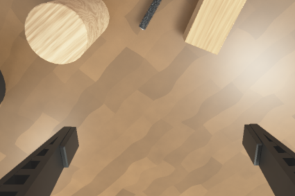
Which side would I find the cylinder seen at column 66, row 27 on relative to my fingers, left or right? Confirmed: left.
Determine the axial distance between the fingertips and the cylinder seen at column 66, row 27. I'd say 2.5 in.
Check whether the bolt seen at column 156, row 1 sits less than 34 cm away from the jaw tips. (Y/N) Y
